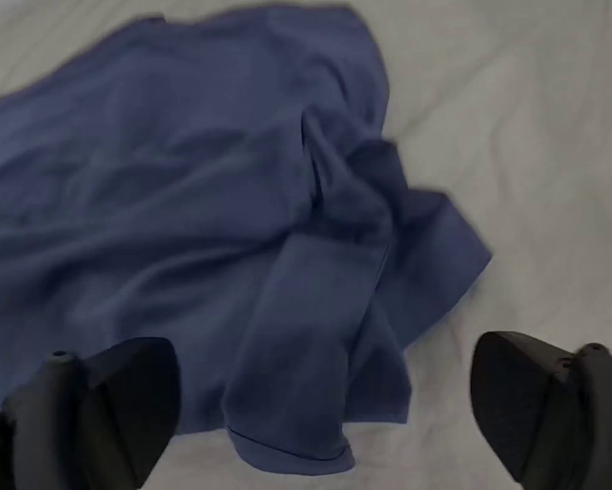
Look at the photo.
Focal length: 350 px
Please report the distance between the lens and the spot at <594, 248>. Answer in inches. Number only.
6.0
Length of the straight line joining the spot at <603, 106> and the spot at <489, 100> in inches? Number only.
3.9
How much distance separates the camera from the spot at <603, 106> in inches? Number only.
7.2
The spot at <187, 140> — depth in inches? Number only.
8.1
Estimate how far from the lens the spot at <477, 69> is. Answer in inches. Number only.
8.5
